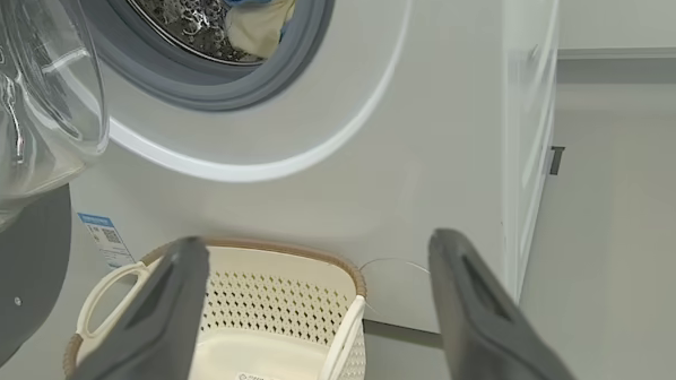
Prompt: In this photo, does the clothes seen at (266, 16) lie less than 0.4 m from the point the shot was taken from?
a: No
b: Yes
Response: a

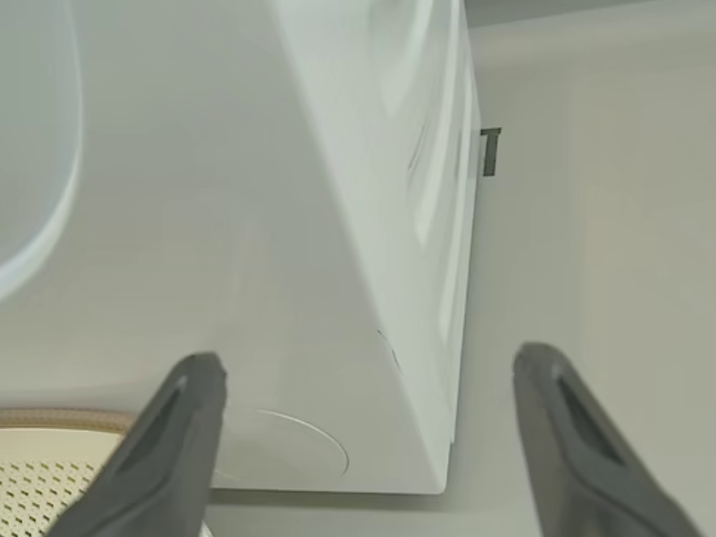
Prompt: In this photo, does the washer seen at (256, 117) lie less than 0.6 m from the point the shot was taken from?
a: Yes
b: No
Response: a

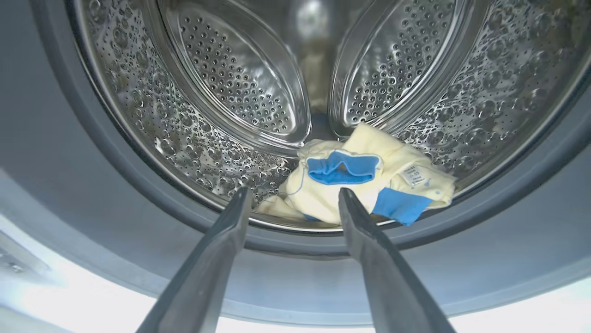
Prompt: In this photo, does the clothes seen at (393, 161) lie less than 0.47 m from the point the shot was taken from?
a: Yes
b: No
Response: a

